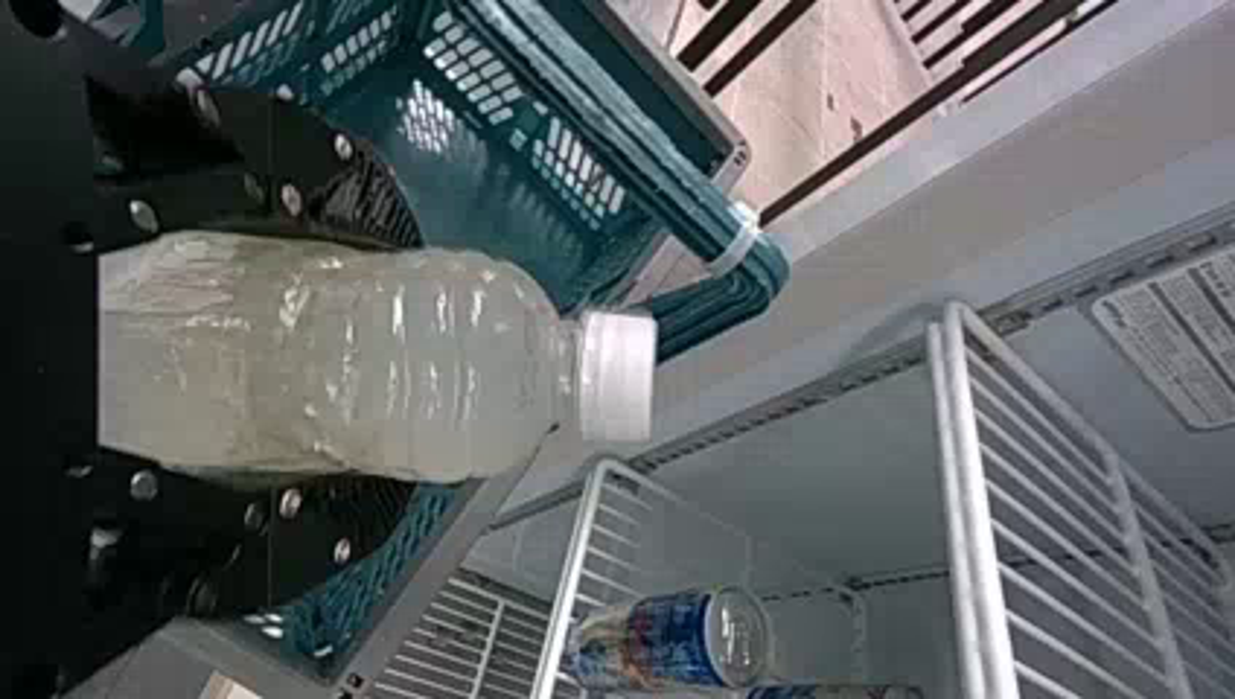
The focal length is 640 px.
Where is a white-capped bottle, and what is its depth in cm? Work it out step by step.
Position in the image: (438, 362)
Endpoints: (374, 472), (378, 251)
Size in the image = √((378 − 374)² + (472 − 251)²) = 221 px
Actual size ≈ 5.0 cm
Depth = focal length × actual size / size in the image = 640 × 5.0 / 221 = 14.5 cm
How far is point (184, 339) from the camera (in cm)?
13.1
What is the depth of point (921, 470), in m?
0.425
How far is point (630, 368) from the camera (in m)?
0.151
